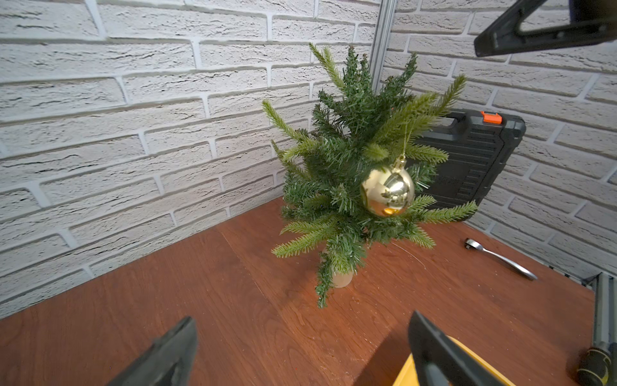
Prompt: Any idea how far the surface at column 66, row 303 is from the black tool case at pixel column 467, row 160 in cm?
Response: 93.7

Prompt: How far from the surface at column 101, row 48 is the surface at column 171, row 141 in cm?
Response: 16.6

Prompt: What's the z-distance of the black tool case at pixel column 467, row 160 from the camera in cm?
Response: 56.3

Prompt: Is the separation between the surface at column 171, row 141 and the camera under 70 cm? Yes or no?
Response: yes

